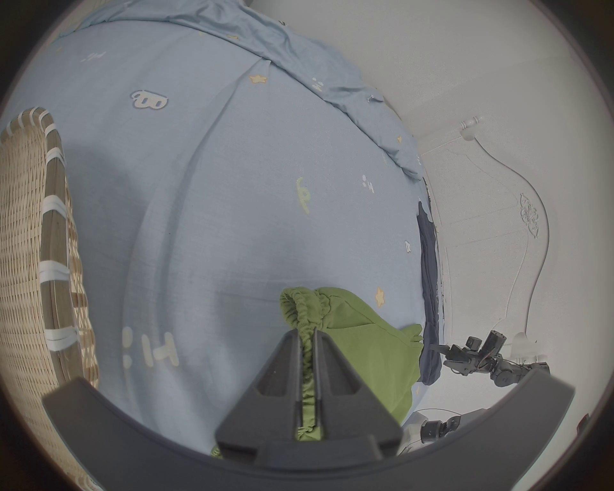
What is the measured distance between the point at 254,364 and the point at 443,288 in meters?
0.989

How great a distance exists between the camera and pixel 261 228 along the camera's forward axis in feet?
0.549

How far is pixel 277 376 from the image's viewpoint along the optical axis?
54 mm

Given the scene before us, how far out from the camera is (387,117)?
471 millimetres

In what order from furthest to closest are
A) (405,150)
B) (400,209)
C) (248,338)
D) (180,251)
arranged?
(405,150) → (400,209) → (248,338) → (180,251)

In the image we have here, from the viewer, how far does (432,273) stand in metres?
0.541

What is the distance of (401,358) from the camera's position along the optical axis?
0.250 meters

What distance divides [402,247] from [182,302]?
46.0cm

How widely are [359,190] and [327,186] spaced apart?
10.0 centimetres

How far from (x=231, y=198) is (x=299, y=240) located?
0.088 metres

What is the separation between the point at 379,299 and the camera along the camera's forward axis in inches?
11.17

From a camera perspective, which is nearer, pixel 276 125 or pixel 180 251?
pixel 180 251

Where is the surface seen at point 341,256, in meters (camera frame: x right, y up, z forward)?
(0.050, -0.015, 0.237)

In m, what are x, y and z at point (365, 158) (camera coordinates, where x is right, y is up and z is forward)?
(0.146, 0.219, 0.375)

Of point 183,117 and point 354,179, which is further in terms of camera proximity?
point 354,179

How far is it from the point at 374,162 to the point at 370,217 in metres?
0.205

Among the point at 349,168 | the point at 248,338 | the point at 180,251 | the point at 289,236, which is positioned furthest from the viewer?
the point at 349,168

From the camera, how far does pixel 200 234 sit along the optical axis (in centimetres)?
12.8

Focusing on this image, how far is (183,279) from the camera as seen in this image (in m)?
0.112

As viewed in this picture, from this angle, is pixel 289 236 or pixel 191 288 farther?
pixel 289 236

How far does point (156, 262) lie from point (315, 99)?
422 millimetres

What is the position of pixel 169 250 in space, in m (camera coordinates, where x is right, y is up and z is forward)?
(-0.110, -0.004, 0.109)

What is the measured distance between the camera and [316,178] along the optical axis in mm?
239
